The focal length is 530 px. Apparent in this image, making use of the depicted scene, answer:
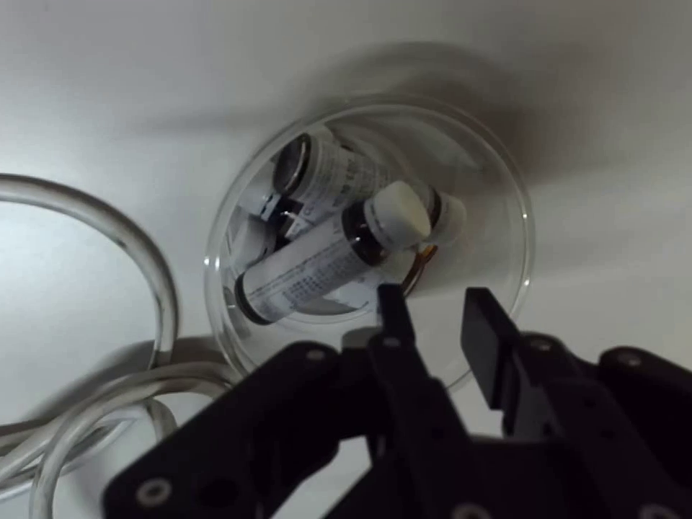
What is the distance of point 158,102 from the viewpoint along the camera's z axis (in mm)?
210

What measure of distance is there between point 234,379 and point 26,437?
0.282ft

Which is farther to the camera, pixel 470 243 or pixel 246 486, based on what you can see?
pixel 470 243

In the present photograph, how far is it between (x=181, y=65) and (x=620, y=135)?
0.728ft

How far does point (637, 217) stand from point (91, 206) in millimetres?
282

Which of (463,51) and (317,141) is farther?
(463,51)

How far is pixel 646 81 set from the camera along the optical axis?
10.80 inches

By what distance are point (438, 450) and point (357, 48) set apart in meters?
0.19

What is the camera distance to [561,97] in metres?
0.26

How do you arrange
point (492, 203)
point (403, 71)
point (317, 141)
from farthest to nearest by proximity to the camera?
point (492, 203) → point (403, 71) → point (317, 141)

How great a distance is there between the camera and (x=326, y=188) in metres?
0.20

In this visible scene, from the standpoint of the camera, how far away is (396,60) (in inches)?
9.16

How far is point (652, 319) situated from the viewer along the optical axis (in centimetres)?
33.0

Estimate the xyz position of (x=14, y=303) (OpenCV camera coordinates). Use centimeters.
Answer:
(-13.7, 1.8, 21.8)

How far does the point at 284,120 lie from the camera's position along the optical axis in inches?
8.91

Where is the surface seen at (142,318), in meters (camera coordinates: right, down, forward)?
(-0.090, 0.026, 0.234)

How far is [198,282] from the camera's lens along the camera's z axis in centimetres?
23.7

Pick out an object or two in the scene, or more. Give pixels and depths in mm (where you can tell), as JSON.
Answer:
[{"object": "looped whitish cable", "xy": [166, 318]}, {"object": "clear plastic tub", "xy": [526, 231]}, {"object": "topmost small bottle", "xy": [307, 269], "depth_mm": 190}]
